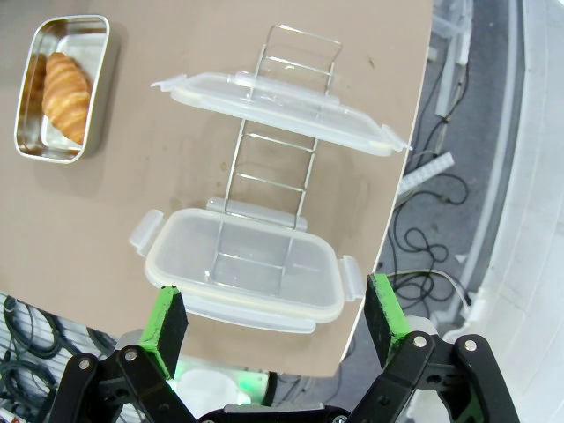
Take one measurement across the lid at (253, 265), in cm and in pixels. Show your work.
Actual size ≈ 18.7 cm
Edge pixels: (154, 241), (342, 288)
Size in the image = √((342 - 154)² + (288 - 241)²) = 194 px
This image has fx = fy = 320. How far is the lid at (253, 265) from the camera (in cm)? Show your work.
Distance from the camera = focal length · actual size / size in the image = 320 · 18.7 / 194 = 30.8 cm
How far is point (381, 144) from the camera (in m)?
0.23
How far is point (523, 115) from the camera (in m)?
1.21
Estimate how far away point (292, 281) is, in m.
0.29
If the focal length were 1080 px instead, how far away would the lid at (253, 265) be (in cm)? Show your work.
Distance from the camera = focal length · actual size / size in the image = 1080 · 18.7 / 194 = 104.1 cm
